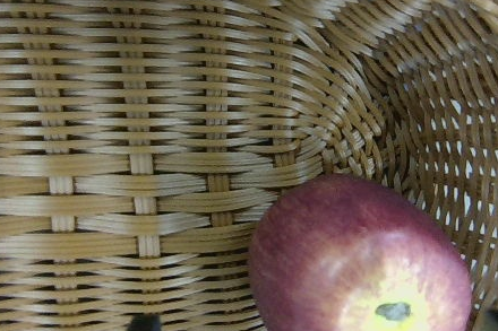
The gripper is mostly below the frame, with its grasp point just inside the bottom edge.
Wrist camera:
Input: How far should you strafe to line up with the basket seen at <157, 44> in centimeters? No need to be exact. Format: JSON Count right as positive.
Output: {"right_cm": -6}
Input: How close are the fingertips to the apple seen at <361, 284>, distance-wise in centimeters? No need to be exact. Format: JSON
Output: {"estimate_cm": 2}
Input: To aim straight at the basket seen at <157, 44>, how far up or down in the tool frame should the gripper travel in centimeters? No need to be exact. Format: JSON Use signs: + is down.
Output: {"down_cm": -9}
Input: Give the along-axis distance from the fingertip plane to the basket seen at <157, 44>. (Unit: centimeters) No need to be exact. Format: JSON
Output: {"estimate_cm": 5}
